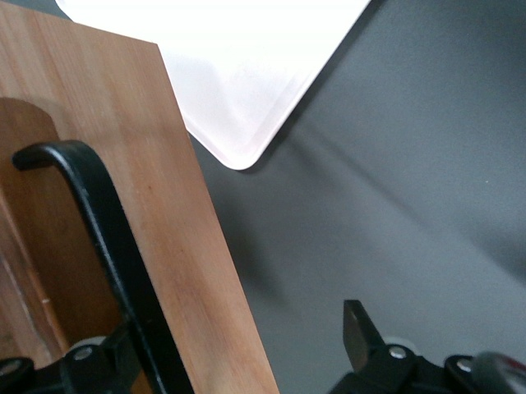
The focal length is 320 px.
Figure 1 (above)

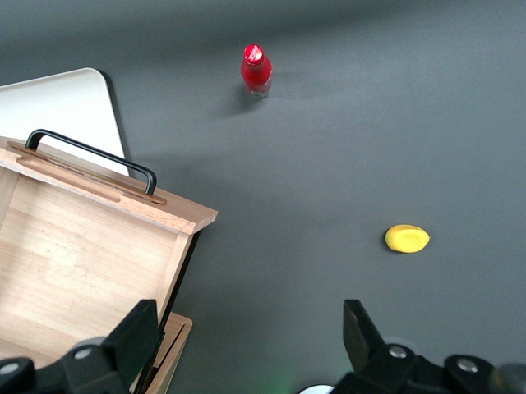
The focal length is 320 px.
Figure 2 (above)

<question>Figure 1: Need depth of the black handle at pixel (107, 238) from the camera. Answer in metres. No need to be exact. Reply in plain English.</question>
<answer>Roughly 0.10m from the viewpoint.</answer>
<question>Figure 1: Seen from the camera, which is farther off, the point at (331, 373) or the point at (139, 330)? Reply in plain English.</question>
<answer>the point at (331, 373)</answer>
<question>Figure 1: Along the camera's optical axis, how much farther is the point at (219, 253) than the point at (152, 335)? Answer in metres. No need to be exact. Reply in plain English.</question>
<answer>I'd say 0.09m.</answer>
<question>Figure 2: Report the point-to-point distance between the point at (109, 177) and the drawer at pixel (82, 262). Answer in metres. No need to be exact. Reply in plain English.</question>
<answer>Approximately 0.15m.</answer>
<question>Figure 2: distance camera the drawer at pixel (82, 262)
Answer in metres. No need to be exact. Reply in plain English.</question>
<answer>0.47m, roughly.</answer>
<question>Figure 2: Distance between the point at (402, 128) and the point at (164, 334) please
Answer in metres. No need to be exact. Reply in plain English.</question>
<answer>I get 0.63m.</answer>
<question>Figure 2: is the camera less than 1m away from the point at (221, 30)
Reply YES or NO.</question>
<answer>YES.</answer>
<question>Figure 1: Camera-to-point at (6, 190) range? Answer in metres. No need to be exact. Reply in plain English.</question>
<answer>Close to 0.11m.</answer>
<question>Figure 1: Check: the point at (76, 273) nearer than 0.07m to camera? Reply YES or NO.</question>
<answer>NO.</answer>
